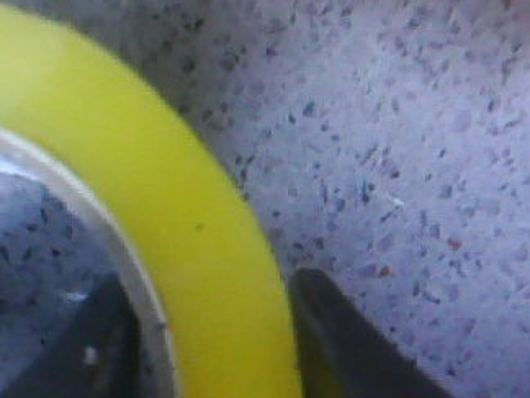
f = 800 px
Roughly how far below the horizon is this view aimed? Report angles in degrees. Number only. 83
